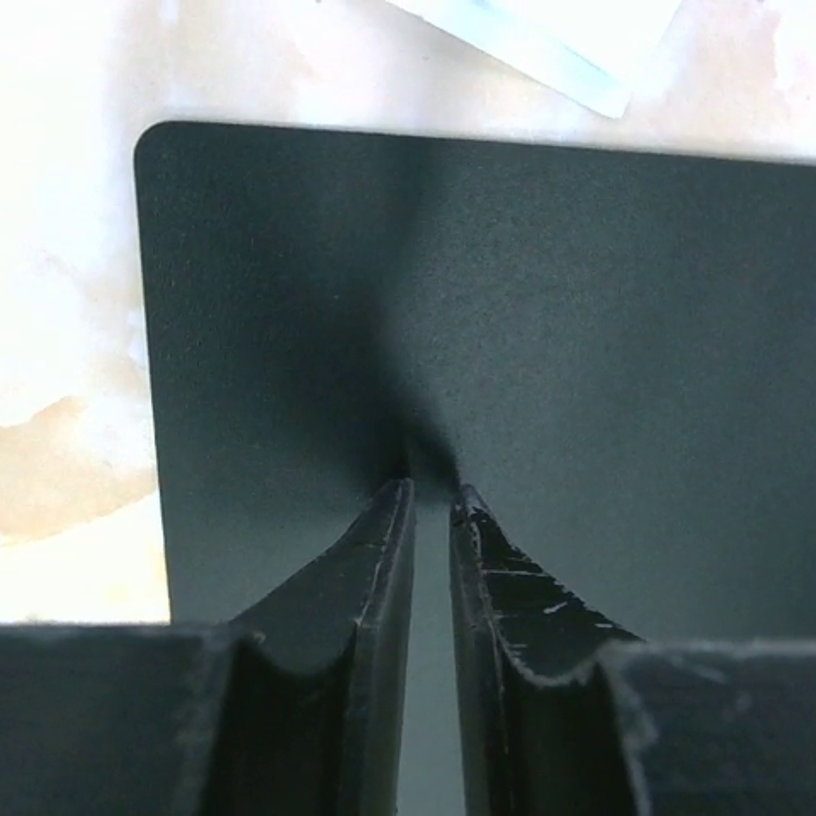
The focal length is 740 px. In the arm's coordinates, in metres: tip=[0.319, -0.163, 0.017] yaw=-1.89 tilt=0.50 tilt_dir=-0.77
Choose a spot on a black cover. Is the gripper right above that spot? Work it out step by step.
Black cover: pixel (713, 340)
Going straight down, the gripper lands at: (419, 489)
Offset right in the image ~ 0.062 m
Offset up in the image ~ 0.029 m
Image right, in the arm's axes = (cos(yaw), sin(yaw)) = (cos(-1.89), sin(-1.89)) = (-0.314, -0.949)
Image up, in the arm's axes = (-sin(yaw), cos(yaw)) = (0.949, -0.314)
Move = offset right * image right + offset up * image up = 0.062 * (-0.314, -0.949) + 0.029 * (0.949, -0.314) = (0.008, -0.068) m
Goal = tip + move = (0.319, -0.163) + (0.008, -0.068) = (0.327, -0.231) m
Length of the move = sqrt(0.008**2 + (-0.068)**2) = 0.068 m
Lined up (within 0.02 m)? 0.068 >= 0.02, so no
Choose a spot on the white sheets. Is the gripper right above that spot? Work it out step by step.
White sheets: pixel (544, 34)
Going straight down, the gripper lands at: (419, 489)
Offset right in the image ~ 0.020 m
Offset up in the image ~ 0.086 m
Image right, in the arm's axes = (cos(yaw), sin(yaw)) = (cos(-1.89), sin(-1.89)) = (-0.314, -0.949)
Image up, in the arm's axes = (-sin(yaw), cos(yaw)) = (0.949, -0.314)
Move = offset right * image right + offset up * image up = 0.020 * (-0.314, -0.949) + 0.086 * (0.949, -0.314) = (0.075, -0.046) m
Goal = tip + move = (0.319, -0.163) + (0.075, -0.046) = (0.394, -0.209) m
Length of the move = sqrt(0.075**2 + (-0.046)**2) = 0.088 m
Lined up (within 0.02 m)? 0.088 >= 0.02, so no
